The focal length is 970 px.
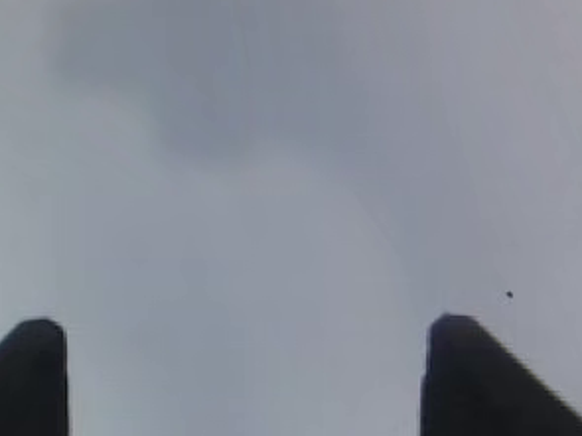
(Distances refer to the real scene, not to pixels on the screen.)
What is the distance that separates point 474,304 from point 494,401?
0.16 metres

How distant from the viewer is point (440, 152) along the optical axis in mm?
257

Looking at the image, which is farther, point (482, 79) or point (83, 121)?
point (482, 79)

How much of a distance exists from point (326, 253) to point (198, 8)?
7.1cm

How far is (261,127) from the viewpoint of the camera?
247mm

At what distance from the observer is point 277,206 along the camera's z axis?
0.812 ft

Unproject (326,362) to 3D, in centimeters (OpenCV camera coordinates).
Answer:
(0.9, 3.6, 24.9)

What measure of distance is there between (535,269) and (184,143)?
0.322 feet

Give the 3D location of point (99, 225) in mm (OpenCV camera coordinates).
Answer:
(-47, 2, 238)

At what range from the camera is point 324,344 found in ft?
0.82

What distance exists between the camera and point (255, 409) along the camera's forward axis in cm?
24.5

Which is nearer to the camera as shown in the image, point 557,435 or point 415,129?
point 557,435

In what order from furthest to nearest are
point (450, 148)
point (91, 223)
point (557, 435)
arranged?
point (450, 148)
point (91, 223)
point (557, 435)

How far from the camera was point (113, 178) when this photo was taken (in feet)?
0.79

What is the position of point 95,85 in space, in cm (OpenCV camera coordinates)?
(-4.9, -3.3, 23.9)

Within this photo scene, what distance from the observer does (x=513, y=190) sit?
0.857 ft

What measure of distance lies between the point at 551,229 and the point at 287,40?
8.6 centimetres

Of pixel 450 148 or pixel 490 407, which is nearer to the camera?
pixel 490 407

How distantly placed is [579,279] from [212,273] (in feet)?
0.32

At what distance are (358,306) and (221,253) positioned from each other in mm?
37

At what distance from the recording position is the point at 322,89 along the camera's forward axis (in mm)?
251

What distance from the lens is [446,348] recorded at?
0.11 metres

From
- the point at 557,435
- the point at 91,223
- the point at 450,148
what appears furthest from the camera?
the point at 450,148
